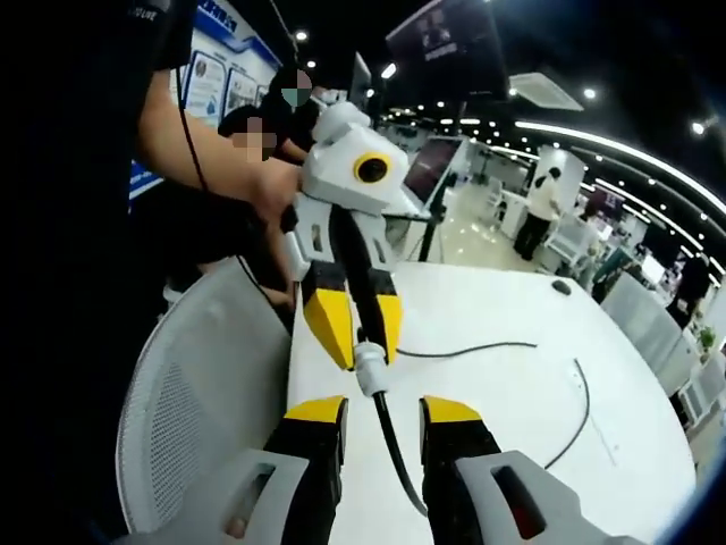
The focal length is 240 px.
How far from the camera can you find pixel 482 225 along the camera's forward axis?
13.249ft

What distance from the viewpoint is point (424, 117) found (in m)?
4.345

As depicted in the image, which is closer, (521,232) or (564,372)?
(564,372)

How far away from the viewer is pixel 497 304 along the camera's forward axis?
596mm

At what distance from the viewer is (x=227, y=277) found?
297 mm

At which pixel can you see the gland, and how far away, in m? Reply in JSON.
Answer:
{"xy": [371, 370], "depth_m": 0.128}

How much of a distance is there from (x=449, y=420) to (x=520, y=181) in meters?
6.075

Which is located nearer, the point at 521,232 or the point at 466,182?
the point at 521,232

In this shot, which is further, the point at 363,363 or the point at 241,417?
the point at 241,417

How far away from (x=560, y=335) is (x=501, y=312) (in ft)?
0.697

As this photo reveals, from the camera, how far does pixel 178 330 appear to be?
0.654ft

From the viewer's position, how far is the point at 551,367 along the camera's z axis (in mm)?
416

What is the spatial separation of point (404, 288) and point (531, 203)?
328.9 centimetres

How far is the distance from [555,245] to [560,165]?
320.5 centimetres

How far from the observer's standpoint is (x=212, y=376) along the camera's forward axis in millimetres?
230

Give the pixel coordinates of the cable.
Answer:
(388, 436)

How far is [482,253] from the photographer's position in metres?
2.939

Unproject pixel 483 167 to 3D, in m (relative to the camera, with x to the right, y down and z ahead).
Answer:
(2.654, -2.762, 4.881)

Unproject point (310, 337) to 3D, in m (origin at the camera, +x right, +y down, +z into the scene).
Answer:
(-0.112, 0.099, 0.409)
